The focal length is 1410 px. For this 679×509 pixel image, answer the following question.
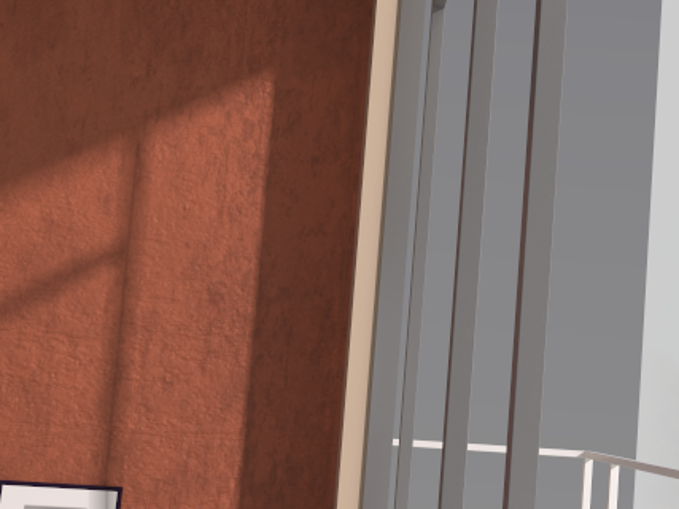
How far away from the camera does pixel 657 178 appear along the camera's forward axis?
23.0m

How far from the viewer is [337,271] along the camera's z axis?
5.64 metres

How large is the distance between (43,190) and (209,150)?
0.65 m

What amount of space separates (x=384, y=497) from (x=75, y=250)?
1.60 metres

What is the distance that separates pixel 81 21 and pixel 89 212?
0.76 metres

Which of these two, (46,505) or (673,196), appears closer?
(46,505)

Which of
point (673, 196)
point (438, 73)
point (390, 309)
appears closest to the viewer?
point (438, 73)

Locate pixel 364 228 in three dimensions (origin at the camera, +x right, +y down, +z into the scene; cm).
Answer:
(9, -9, 508)

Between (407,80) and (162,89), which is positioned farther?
(162,89)

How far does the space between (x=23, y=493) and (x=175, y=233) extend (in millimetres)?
1140

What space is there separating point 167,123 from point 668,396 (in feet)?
58.8

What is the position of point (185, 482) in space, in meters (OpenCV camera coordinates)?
(-0.59, 0.88, 5.55)

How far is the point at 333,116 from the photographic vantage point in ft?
18.7

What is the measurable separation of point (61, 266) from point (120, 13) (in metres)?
1.03

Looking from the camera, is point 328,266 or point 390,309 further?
point 328,266

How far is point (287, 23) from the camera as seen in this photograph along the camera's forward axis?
5.73 meters

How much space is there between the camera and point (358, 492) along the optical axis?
16.4 ft

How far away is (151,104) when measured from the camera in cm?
569

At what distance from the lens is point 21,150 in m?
5.66

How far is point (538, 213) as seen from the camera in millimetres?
1850

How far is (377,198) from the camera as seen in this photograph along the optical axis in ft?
16.7

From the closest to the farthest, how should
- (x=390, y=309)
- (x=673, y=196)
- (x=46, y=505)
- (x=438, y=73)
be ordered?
(x=438, y=73)
(x=390, y=309)
(x=46, y=505)
(x=673, y=196)

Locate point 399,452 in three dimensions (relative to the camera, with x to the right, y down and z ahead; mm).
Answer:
(172, 562, 4008)
